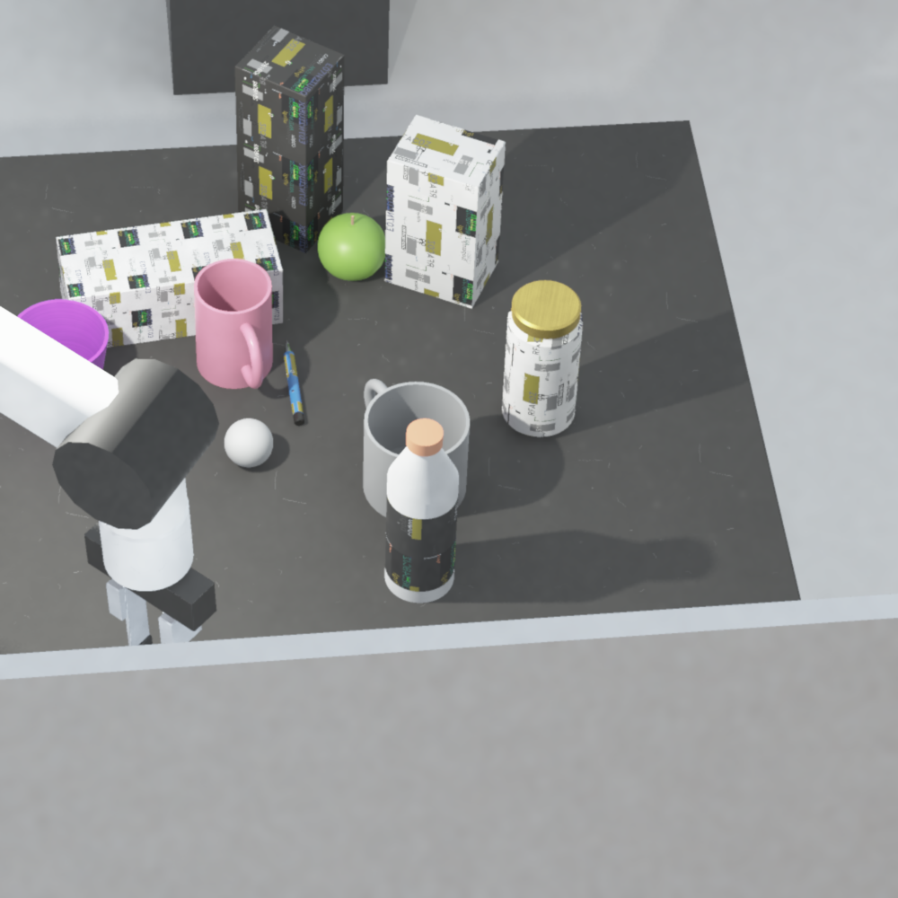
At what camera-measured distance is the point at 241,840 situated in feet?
7.420

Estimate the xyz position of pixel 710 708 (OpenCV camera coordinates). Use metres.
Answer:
(0.177, 0.175, 2.207)

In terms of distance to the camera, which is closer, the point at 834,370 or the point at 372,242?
the point at 372,242

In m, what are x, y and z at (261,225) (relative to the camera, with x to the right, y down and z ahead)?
(-0.170, -0.203, 2.977)

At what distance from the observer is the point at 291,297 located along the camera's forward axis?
118.72 inches

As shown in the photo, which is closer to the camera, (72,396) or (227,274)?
(72,396)

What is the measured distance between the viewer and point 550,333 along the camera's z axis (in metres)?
2.808

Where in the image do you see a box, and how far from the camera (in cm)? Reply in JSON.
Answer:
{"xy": [291, 135], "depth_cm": 295.0}

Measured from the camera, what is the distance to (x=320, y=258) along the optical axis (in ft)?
9.896

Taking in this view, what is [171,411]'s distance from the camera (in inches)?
94.14

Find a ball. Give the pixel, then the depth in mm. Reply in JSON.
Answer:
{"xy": [248, 443], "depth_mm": 2846}

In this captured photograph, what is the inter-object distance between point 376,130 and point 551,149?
4.036ft

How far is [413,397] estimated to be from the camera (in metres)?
2.847

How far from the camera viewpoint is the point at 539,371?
9.317 ft

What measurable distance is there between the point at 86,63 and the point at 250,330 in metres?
1.650

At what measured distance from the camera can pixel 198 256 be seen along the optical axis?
9.674ft

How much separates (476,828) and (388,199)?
32.81 inches

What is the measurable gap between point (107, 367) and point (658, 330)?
1.655 ft

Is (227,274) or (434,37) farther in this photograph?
(434,37)
